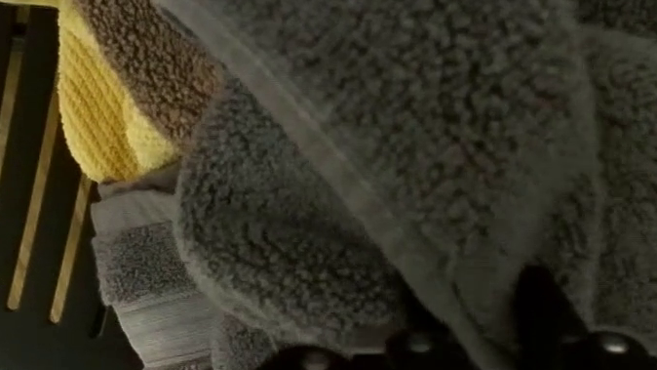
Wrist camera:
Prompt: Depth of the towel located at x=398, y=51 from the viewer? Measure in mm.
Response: 147 mm.

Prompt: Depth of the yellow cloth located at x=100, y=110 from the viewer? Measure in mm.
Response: 406 mm.

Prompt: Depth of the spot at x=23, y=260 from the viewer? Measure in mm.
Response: 447 mm.

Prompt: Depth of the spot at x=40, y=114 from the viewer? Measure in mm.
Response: 434 mm.

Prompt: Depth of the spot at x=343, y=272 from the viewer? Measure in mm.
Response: 172 mm.

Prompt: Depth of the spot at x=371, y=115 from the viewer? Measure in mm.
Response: 148 mm.

